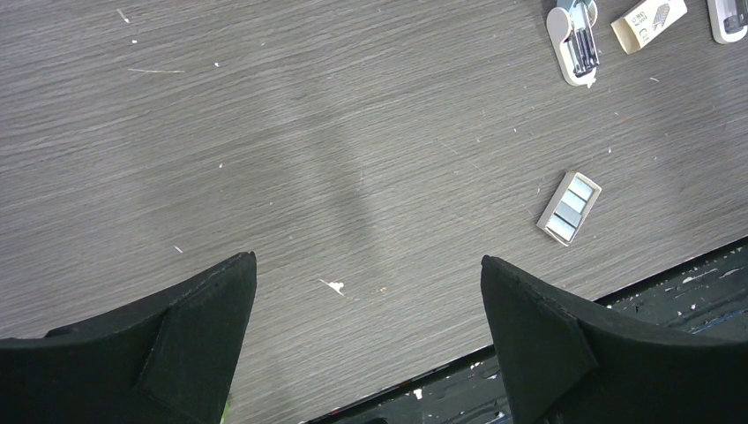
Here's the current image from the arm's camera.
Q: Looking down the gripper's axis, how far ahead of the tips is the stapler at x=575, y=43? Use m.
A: Approx. 0.219 m
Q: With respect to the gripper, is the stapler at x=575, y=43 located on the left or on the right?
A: Right
